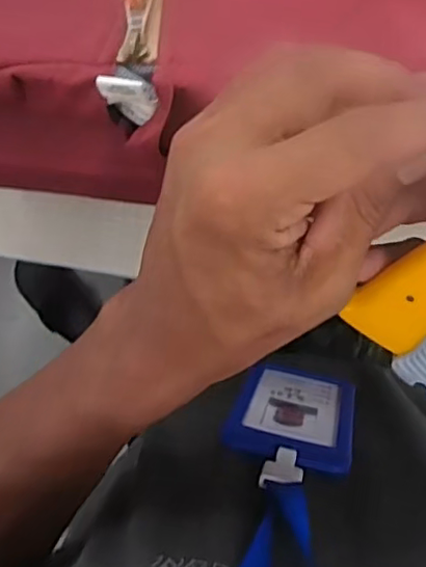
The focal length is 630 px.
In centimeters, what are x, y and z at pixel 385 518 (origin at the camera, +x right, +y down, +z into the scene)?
(7.9, 10.5, 29.9)

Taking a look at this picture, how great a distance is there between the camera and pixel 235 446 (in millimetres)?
334

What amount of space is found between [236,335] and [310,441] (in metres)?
0.16

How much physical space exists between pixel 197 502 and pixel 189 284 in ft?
0.42

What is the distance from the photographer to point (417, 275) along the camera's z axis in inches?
9.20

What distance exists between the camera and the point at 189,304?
214 millimetres

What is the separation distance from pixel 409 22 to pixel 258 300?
152 millimetres

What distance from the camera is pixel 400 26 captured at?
26.1cm

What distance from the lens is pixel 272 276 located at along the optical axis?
0.656 feet

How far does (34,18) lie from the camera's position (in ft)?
0.92

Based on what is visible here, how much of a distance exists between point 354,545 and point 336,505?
0.03 m

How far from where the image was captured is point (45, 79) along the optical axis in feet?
0.90

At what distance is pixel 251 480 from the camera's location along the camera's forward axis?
0.30 m

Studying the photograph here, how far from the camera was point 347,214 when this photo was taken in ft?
0.69

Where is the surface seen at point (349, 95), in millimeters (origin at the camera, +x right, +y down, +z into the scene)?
(45, -62, 198)

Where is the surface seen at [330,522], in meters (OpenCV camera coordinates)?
(0.053, 0.103, 0.292)
